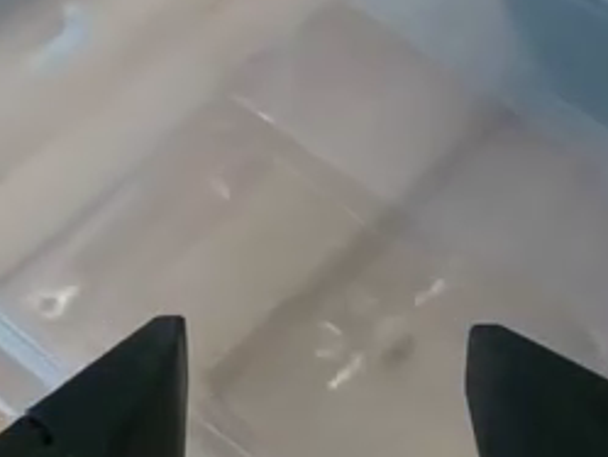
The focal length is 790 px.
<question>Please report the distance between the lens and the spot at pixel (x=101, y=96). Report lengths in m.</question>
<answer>I'd estimate 0.375 metres.</answer>
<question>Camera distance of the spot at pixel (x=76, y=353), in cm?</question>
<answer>The depth is 32.3 centimetres.</answer>
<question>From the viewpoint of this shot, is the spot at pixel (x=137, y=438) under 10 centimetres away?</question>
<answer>Yes</answer>
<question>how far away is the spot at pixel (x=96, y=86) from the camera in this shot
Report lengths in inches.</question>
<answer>Around 14.8 inches.</answer>
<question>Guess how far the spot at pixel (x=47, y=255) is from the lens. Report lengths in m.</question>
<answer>Its depth is about 0.342 metres.</answer>
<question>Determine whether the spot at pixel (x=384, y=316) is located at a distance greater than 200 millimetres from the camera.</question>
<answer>Yes</answer>
